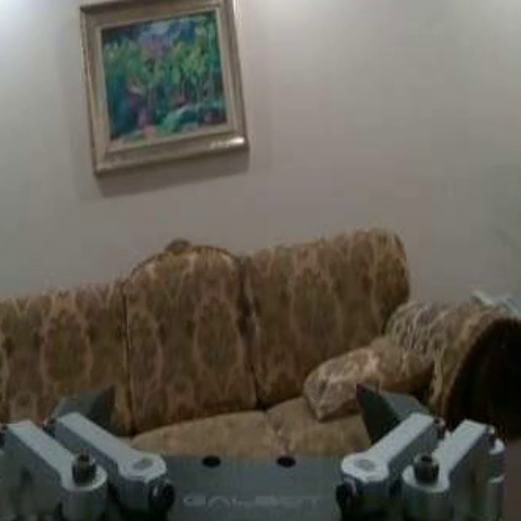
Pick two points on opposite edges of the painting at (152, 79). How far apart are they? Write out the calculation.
Actual size ~ 77.6 cm
Edge pixels: (88, 86), (238, 71)
Apparent size = sqrt((238 - 88)**2 + (86 - 71)**2) = 151 px
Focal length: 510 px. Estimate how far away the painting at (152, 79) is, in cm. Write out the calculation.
Distance from the camera = focal length * actual size / apparent size = 510 * 77.6 / 151 = 262.1 cm
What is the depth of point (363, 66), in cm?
270.0
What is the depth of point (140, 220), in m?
2.608
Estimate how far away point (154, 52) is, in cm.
264.9
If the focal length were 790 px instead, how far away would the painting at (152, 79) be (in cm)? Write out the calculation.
Distance from the camera = focal length * actual size / apparent size = 790 * 77.6 / 151 = 406.0 cm
